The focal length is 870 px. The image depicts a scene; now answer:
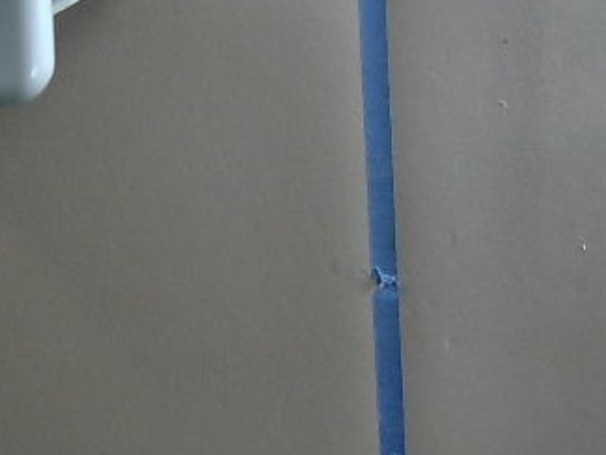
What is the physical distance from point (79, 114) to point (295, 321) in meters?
0.113

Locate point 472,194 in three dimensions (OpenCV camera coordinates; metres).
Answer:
(0.063, -0.013, 0.337)

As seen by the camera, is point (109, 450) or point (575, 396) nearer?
point (109, 450)

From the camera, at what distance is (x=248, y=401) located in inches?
13.28

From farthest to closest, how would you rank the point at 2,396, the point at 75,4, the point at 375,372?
the point at 375,372, the point at 2,396, the point at 75,4

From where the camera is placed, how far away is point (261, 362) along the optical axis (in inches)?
13.20

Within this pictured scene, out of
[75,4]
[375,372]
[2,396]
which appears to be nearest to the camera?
[75,4]

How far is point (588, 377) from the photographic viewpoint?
1.172 ft

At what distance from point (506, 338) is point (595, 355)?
3.6cm

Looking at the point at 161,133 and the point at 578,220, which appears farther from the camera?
the point at 578,220

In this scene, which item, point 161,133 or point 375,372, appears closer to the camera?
point 161,133

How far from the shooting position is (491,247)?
0.342 m

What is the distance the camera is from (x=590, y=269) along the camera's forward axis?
34.9 cm

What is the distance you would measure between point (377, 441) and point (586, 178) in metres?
0.128

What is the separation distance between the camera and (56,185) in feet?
1.021

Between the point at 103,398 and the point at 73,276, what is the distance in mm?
48

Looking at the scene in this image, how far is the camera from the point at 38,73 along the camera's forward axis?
175 mm

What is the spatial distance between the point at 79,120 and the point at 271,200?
3.03 inches

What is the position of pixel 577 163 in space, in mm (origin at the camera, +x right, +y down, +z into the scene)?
(103, -25, 341)

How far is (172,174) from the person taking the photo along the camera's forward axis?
317 millimetres

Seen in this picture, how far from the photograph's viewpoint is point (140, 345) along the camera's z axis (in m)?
0.327

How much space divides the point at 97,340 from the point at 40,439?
0.145ft

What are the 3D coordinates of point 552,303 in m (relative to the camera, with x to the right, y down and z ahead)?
(0.095, 0.028, 0.349)
